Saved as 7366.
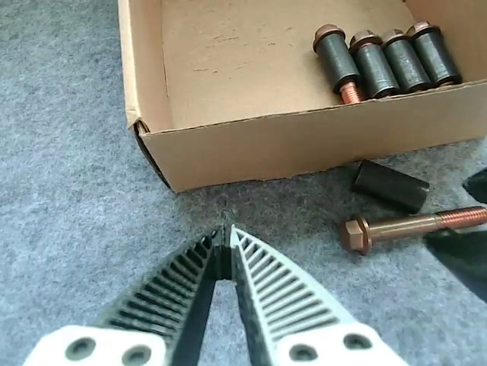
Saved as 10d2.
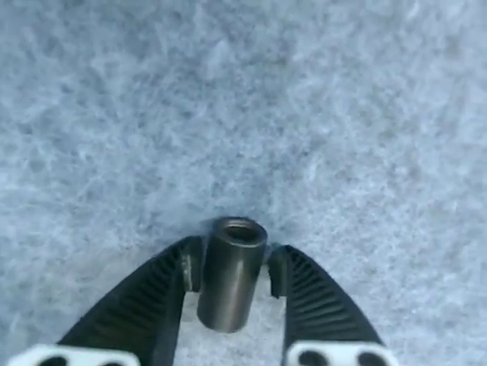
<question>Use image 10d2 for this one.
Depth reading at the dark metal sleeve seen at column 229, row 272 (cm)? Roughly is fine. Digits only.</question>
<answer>11</answer>
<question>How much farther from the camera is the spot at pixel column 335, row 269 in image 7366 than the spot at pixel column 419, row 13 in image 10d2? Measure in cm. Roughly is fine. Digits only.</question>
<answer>8</answer>
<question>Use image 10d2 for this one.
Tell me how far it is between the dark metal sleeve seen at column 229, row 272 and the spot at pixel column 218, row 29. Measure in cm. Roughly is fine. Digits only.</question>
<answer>7</answer>
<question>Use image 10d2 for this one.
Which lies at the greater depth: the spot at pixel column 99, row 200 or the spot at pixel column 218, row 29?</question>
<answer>spot at pixel column 99, row 200</answer>
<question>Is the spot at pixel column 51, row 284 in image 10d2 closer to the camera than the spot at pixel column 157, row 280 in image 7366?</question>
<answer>no</answer>
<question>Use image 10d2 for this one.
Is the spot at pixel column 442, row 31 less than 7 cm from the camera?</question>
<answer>no</answer>
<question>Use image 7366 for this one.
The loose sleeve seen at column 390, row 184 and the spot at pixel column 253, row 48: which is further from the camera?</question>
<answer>spot at pixel column 253, row 48</answer>
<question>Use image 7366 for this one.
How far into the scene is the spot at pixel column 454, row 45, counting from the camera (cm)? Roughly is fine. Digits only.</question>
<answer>20</answer>
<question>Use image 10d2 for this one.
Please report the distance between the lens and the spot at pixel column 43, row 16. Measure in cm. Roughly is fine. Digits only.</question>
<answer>9</answer>
